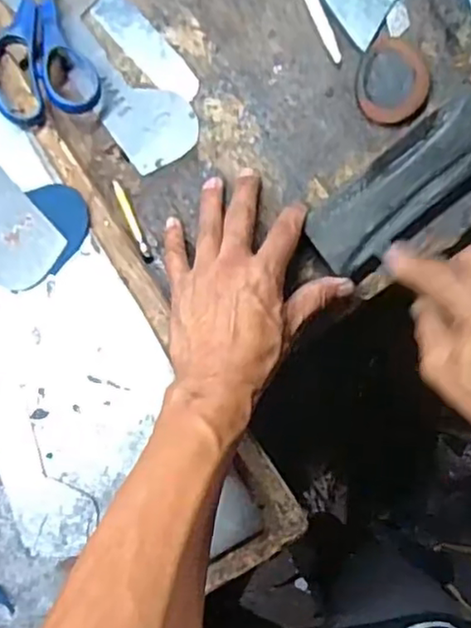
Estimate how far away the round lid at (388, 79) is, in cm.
44.6
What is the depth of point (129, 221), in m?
0.456
